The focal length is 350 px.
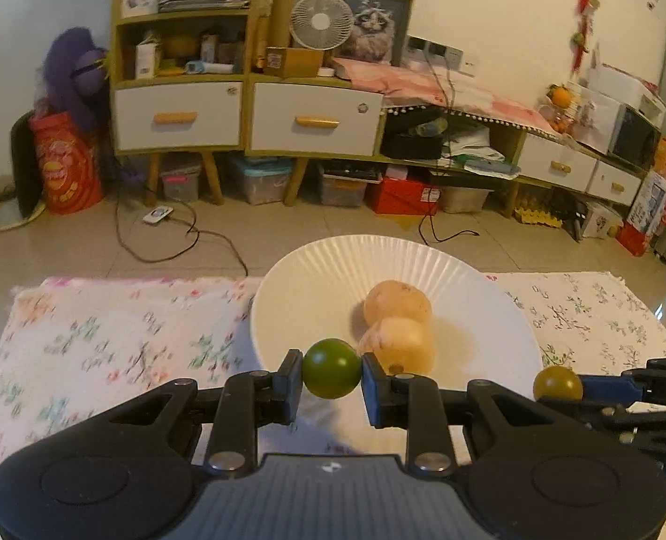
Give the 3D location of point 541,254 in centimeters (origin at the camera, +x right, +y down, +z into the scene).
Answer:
(77.1, -6.1, 112.5)

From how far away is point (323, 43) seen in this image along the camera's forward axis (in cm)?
88.5

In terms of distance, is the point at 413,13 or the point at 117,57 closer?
the point at 117,57

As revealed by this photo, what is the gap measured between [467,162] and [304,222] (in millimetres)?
564

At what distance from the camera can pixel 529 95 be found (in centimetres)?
120.6

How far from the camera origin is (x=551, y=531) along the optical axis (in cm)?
3.4

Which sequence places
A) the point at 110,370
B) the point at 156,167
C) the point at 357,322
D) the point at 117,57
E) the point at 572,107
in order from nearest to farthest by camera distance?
the point at 110,370
the point at 357,322
the point at 117,57
the point at 156,167
the point at 572,107

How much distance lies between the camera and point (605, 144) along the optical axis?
1.10 metres

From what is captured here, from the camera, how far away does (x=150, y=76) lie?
748mm

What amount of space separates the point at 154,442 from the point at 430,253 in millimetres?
288

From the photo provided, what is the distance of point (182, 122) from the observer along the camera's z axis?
827 mm

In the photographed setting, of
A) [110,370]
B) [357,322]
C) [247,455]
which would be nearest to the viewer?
[247,455]

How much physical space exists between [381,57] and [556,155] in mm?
752

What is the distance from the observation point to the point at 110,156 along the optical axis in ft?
3.19

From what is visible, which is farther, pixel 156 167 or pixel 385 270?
pixel 156 167

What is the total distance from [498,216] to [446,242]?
1.387 ft

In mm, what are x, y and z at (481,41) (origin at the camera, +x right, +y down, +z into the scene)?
(575, -890, 1054)

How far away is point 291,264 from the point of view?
26.5cm

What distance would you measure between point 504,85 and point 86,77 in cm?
150.6

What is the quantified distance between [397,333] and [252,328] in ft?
0.29

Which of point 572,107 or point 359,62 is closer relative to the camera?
point 359,62

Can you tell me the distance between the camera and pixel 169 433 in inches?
2.60

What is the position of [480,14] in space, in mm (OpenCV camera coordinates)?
(561, -982, 979)
